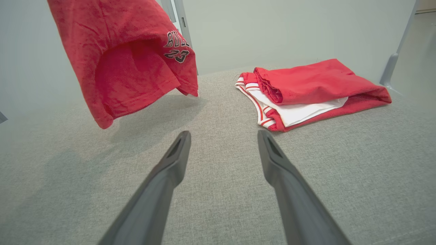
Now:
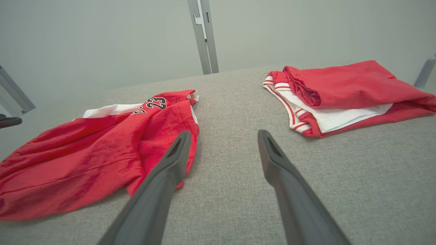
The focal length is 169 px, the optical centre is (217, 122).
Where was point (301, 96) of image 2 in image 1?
[268, 94]
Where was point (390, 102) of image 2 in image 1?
[345, 96]
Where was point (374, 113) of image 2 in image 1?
[333, 107]
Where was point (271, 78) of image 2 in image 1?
[242, 79]
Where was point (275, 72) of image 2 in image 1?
[246, 73]
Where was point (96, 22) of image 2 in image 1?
hidden
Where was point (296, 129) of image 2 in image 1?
[263, 125]
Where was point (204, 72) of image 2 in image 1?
hidden
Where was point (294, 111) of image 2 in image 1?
[262, 109]
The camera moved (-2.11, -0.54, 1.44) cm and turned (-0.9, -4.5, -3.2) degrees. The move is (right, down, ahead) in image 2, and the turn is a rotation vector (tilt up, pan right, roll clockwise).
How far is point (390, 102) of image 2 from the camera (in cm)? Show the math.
In image 1: (345, 96)
Lens distortion: too large to triangulate
Depth by eye ≈ 22.3 cm
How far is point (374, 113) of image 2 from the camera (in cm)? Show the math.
In image 1: (333, 107)
Lens distortion: too large to triangulate
Depth by eye ≈ 23.3 cm
